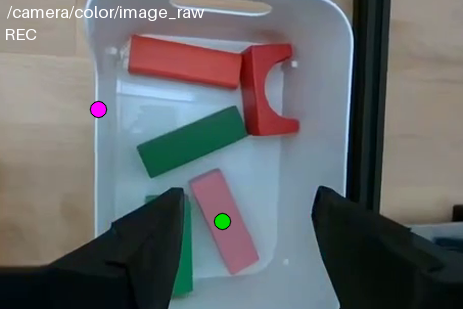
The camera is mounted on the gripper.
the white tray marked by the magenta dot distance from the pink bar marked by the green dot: 12 cm.
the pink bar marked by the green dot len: 8 cm.
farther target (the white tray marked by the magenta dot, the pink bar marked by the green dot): The pink bar.
